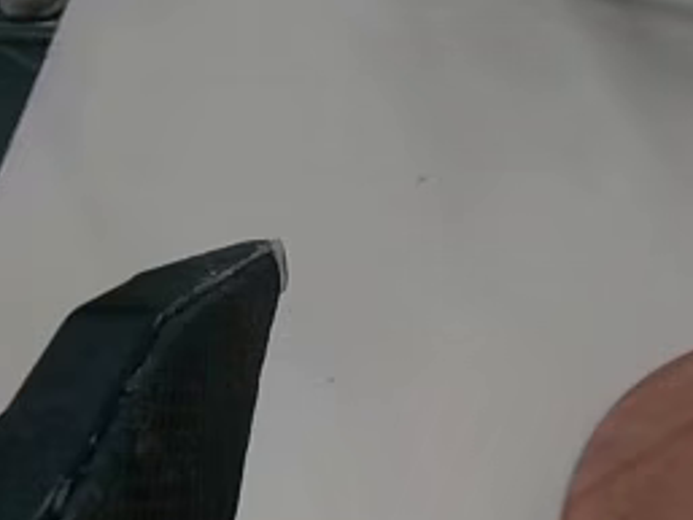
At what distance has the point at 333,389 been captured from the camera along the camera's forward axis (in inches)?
10.49

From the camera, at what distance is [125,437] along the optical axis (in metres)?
0.07

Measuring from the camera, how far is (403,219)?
0.31m

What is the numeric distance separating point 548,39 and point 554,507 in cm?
20.3

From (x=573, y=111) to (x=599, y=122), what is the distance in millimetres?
11

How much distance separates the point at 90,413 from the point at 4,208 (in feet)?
0.90

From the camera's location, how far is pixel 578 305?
0.924 ft

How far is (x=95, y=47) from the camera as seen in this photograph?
39.1cm

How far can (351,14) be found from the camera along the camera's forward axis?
0.40 metres

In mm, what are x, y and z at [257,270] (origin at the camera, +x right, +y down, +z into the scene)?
(-8, 1, 96)

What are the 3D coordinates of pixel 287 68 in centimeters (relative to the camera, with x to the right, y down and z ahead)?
(-2.0, -6.7, 37.5)

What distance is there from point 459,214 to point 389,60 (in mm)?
88

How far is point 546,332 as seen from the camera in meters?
0.28

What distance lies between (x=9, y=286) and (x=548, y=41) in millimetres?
201

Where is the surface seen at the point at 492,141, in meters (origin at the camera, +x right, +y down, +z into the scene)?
(0.047, -0.038, 0.338)

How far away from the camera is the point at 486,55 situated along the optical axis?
37.8 centimetres

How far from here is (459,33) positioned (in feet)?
1.27

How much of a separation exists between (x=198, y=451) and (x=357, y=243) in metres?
0.22

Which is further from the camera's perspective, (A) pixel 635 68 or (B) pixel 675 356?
(A) pixel 635 68
